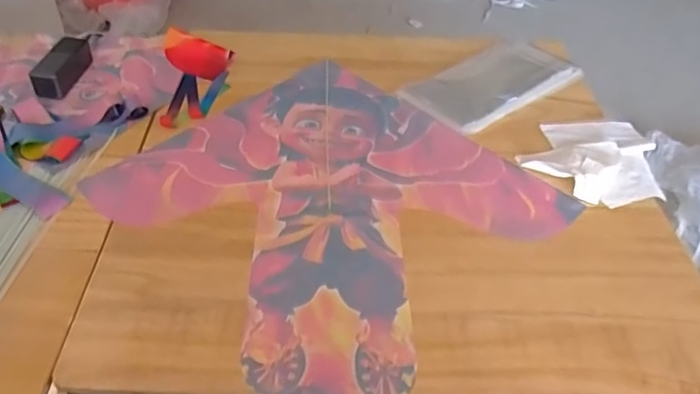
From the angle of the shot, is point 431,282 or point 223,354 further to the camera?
point 431,282

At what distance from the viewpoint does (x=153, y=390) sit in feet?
1.92

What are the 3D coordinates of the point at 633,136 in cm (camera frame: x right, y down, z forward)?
(44.9, -10.1, 92.5)

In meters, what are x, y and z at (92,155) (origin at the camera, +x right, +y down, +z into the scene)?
(-0.398, -0.063, 0.806)

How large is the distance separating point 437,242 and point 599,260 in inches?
7.98

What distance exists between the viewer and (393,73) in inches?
39.86

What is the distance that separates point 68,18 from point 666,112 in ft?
6.81

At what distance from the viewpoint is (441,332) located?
663 mm

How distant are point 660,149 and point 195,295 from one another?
142.1 cm

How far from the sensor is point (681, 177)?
1532 mm

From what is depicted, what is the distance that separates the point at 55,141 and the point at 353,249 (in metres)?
0.49

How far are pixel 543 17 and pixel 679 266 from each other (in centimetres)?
165.1

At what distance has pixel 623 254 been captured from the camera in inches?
29.72

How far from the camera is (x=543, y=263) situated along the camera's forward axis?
0.74 metres

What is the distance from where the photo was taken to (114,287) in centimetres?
66.2

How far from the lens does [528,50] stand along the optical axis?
1097 millimetres

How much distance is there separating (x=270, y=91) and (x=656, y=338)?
2.177ft

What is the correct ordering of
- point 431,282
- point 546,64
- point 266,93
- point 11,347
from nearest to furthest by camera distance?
1. point 11,347
2. point 431,282
3. point 266,93
4. point 546,64

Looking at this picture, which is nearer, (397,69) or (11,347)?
(11,347)

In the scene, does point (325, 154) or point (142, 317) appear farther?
point (325, 154)

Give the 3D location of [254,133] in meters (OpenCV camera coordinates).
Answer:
(-0.158, -0.105, 0.879)

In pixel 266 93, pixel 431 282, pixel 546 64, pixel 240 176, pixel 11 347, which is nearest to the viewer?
pixel 11 347

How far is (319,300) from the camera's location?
67.9 cm
